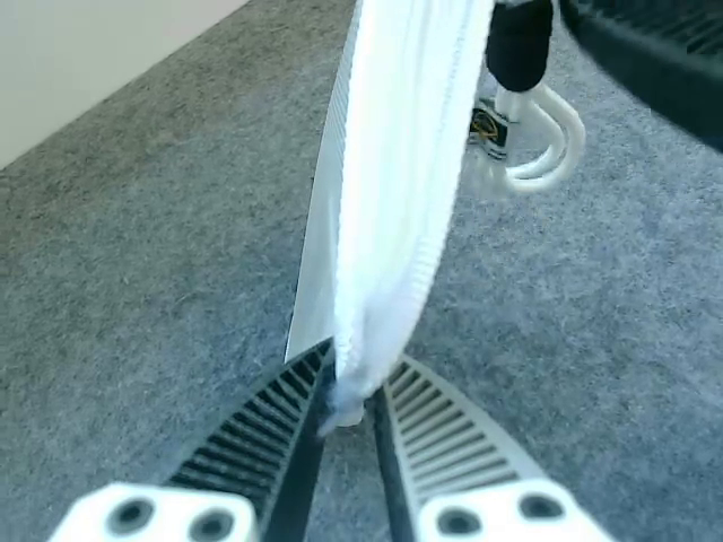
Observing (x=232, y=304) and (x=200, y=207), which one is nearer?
(x=232, y=304)

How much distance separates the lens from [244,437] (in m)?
0.096

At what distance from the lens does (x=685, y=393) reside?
234 mm

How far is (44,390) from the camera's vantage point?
298 millimetres

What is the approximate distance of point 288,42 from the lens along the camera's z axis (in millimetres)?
398

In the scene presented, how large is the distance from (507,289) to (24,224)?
0.333 meters

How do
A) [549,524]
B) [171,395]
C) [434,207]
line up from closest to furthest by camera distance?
[549,524], [434,207], [171,395]

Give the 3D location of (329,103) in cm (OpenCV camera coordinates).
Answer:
(-2.3, -11.8, 35.7)

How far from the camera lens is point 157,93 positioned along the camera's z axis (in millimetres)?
398

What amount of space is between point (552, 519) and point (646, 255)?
0.764ft

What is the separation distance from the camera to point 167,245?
327 millimetres

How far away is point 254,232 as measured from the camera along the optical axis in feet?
1.049

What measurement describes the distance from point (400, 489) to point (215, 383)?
0.697ft

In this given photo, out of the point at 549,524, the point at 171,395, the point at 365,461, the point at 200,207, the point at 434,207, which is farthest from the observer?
the point at 200,207

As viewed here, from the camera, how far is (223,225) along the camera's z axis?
0.327 meters

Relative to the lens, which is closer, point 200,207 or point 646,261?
point 646,261

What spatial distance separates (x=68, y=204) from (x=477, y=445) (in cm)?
36.2

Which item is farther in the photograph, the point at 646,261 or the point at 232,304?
the point at 232,304

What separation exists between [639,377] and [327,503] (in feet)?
0.522

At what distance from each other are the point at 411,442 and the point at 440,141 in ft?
0.188

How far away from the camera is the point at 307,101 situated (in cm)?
36.5

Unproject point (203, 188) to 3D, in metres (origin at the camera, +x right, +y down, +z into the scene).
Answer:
(-0.106, -0.057, 0.344)

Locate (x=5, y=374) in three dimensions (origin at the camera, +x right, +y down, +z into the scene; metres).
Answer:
(-0.215, 0.062, 0.308)
